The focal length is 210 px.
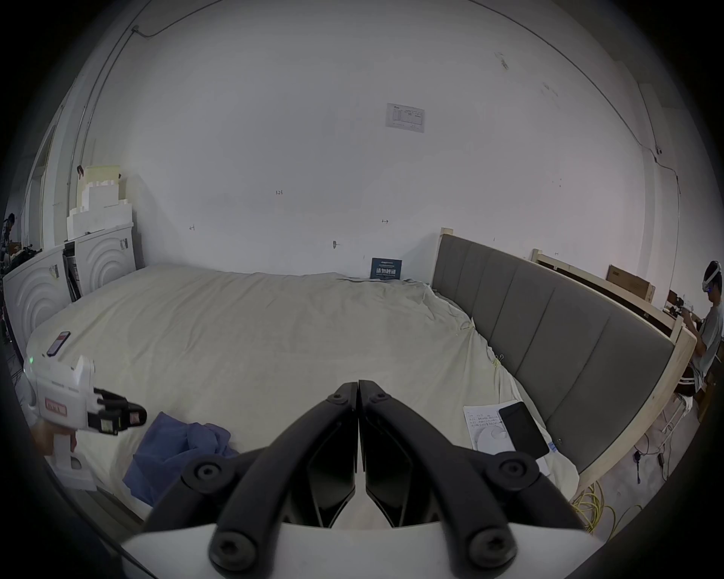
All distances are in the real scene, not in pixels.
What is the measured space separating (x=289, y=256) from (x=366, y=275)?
0.47 meters

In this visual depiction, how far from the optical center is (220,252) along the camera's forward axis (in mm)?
1166

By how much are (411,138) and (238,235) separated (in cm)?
116.9

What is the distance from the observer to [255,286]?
3.102 feet

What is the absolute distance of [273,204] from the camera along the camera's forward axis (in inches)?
43.13

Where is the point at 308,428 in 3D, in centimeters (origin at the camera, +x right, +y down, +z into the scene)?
(-1.9, 4.8, 6.3)

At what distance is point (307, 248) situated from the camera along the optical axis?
119.8 centimetres

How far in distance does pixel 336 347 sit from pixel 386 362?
0.471 feet

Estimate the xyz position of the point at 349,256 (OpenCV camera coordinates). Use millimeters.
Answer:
(-73, -197, 1226)

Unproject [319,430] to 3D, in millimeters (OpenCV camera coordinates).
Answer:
(-15, 48, 63)

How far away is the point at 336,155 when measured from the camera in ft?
3.35

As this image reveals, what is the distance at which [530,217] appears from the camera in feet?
3.83

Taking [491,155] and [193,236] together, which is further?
[193,236]

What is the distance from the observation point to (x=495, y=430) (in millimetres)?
295

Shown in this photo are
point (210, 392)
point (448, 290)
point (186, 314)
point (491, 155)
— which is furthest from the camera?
point (491, 155)

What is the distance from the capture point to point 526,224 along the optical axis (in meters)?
1.19

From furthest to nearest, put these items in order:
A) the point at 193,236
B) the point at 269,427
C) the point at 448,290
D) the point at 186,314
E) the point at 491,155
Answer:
the point at 193,236, the point at 491,155, the point at 448,290, the point at 186,314, the point at 269,427

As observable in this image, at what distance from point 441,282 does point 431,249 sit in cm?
28.5

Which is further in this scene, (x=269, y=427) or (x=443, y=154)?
(x=443, y=154)

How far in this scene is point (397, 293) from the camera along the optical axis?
1000 millimetres

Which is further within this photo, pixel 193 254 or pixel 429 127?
pixel 193 254

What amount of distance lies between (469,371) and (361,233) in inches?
36.20

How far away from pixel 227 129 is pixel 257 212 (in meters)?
0.61
